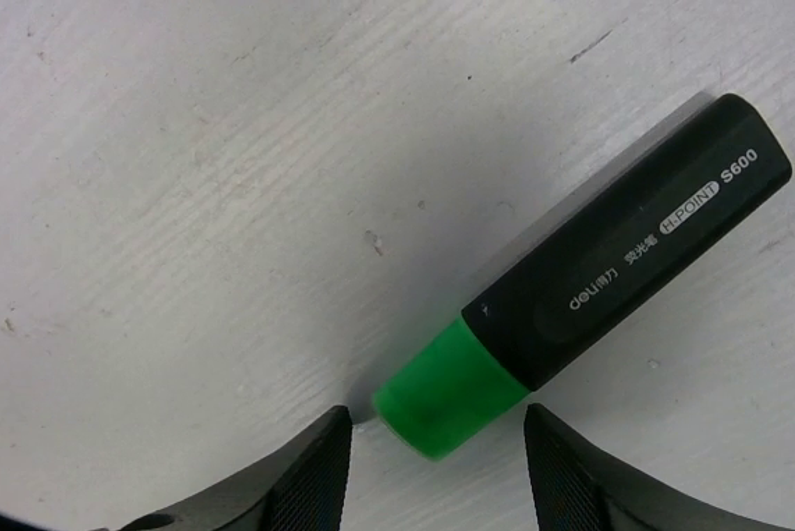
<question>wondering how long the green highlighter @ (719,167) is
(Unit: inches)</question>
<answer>4.0 inches.</answer>
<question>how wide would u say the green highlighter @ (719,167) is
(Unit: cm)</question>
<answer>2.5 centimetres.</answer>
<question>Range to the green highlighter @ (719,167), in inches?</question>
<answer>4.3 inches.</answer>
